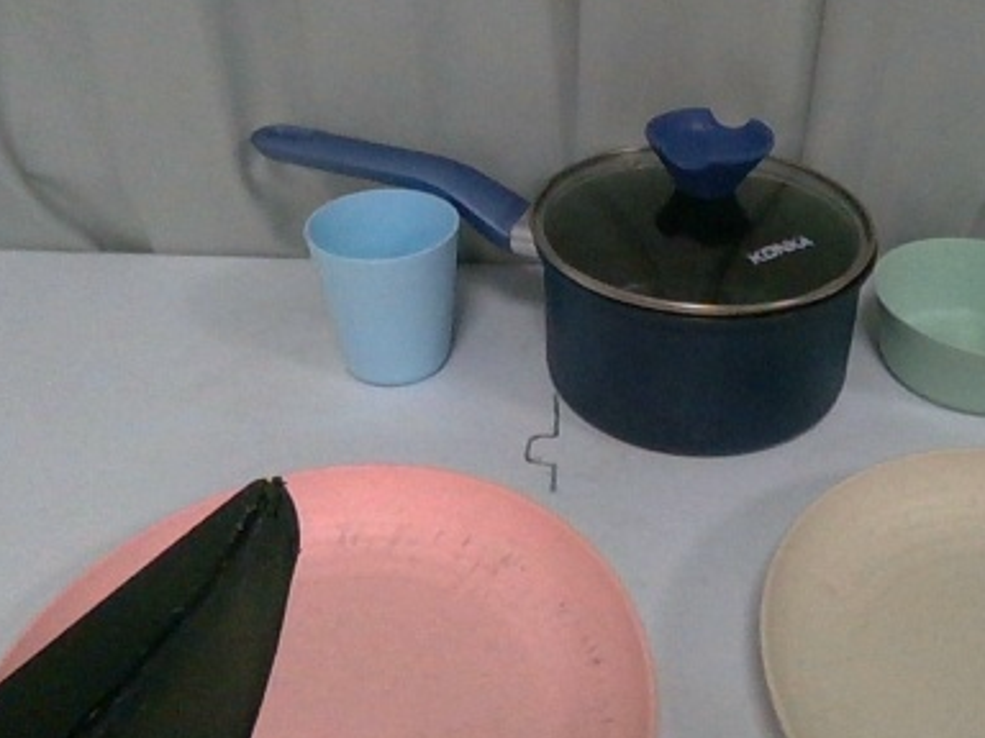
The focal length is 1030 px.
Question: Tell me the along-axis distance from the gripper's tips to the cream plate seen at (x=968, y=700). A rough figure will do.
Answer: The remaining forward travel before the fingers are even with the cream plate seen at (x=968, y=700) is 17 centimeters.

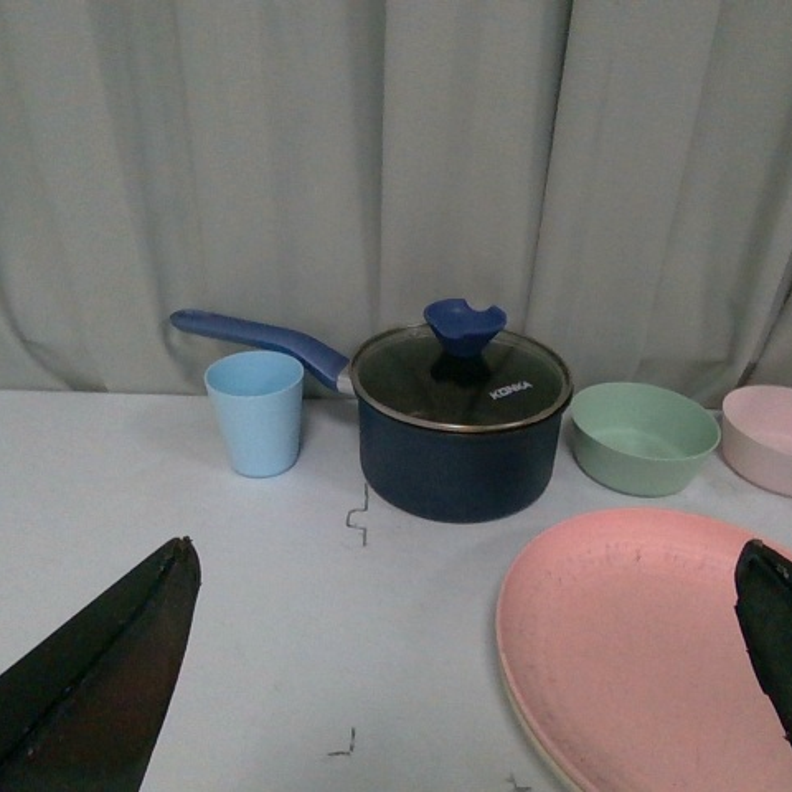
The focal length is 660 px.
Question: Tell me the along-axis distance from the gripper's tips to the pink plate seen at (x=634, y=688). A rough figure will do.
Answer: The remaining forward travel before the fingers are even with the pink plate seen at (x=634, y=688) is 16 centimeters.

